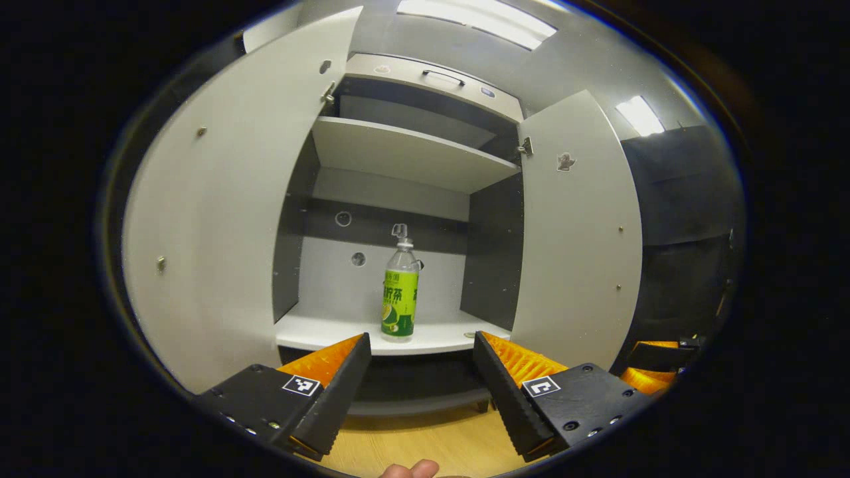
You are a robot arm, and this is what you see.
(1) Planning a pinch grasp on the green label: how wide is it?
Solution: 5.6 cm
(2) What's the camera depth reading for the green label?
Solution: 34.2 cm
